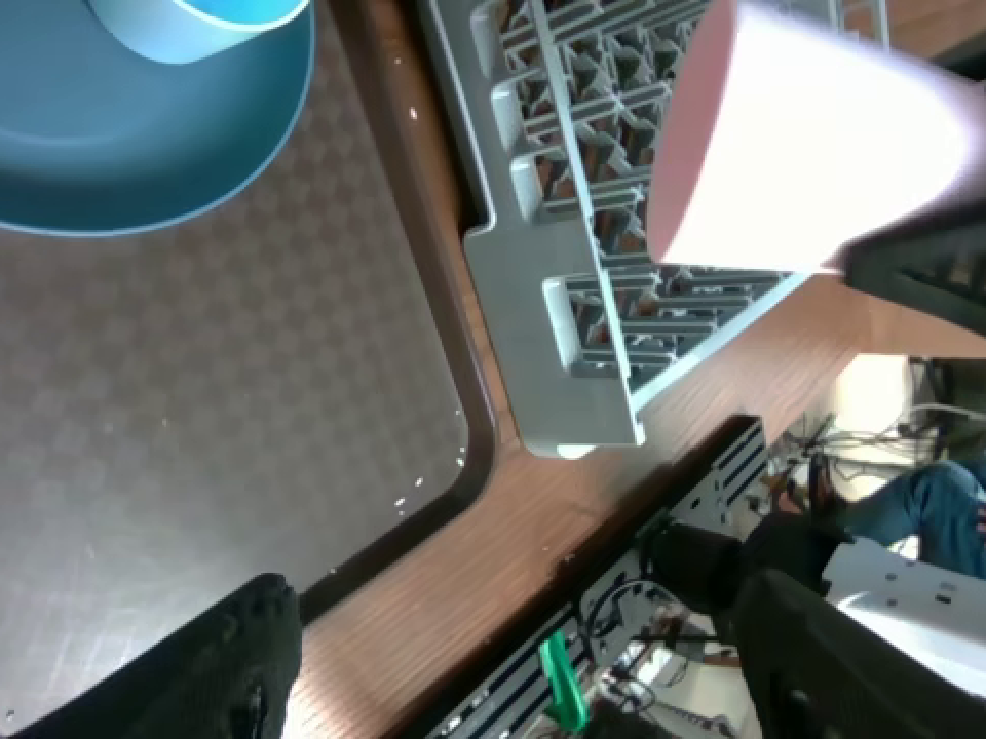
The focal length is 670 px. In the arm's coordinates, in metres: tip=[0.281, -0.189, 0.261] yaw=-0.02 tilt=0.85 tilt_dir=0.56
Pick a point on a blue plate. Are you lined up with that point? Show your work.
Blue plate: at (48, 134)
Spot straight below the gripper: (89, 428)
Error right in the image ~ -0.014 m
Error up in the image ~ 0.123 m
Image right, in the arm's axes = (cos(yaw), sin(yaw)) = (cos(-0.02), sin(-0.02)) = (1.000, -0.020)
Image up, in the arm's axes = (-sin(yaw), cos(yaw)) = (0.020, 1.000)
Move = error right * image right + error up * image up = -0.014 * (1.000, -0.020) + 0.123 * (0.020, 1.000) = (-0.012, 0.123) m
Target = tip + move = (0.281, -0.189) + (-0.012, 0.123) = (0.269, -0.066) m
Distance to move = sqrt((-0.012)**2 + 0.123**2) = 0.124 m
Lined up (within 0.02 m)? 0.124 >= 0.02, so no
